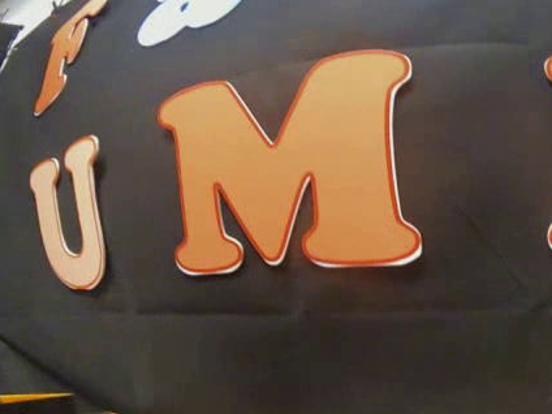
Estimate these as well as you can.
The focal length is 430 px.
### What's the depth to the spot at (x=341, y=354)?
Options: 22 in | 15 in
22 in

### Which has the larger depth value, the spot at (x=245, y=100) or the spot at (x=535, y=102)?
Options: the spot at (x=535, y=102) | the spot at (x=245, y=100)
the spot at (x=245, y=100)

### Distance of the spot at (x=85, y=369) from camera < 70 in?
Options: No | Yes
Yes

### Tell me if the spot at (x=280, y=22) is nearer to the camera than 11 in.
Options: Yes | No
No

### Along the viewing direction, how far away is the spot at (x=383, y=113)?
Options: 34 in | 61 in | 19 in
19 in

